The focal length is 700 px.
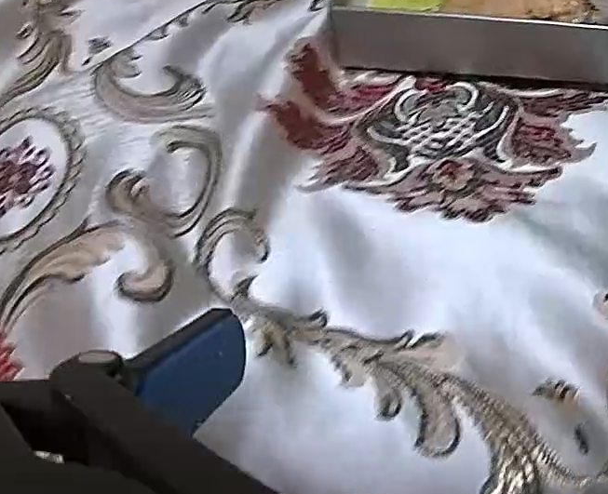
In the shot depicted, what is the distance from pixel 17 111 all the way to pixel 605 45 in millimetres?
283

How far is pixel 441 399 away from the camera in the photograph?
0.198m

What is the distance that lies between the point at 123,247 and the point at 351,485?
0.386 feet

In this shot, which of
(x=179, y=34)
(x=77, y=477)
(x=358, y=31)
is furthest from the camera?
(x=179, y=34)

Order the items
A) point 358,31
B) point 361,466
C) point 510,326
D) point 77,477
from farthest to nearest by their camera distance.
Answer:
point 358,31 → point 510,326 → point 361,466 → point 77,477

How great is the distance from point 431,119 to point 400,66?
35 mm

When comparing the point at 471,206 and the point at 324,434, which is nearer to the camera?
the point at 324,434

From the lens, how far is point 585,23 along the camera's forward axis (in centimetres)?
27.7

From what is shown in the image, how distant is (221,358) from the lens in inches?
5.32

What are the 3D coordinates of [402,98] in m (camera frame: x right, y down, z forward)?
(0.048, -0.073, 0.329)

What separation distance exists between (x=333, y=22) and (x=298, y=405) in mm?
196

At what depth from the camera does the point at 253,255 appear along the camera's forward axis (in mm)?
260

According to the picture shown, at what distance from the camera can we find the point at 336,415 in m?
0.200

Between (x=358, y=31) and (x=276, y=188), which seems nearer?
(x=276, y=188)

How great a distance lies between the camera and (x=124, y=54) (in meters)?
0.341

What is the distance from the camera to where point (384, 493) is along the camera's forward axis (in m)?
0.180

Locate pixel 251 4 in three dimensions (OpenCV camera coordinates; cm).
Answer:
(-3.5, -14.1, 39.1)

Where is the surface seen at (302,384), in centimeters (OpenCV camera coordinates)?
(-0.2, 4.2, 20.9)

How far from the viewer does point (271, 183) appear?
0.933 feet

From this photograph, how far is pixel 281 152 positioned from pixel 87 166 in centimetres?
8.6

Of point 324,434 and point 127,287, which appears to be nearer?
point 324,434

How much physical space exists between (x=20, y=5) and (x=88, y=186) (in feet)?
0.513

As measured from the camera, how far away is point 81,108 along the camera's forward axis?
31.4cm
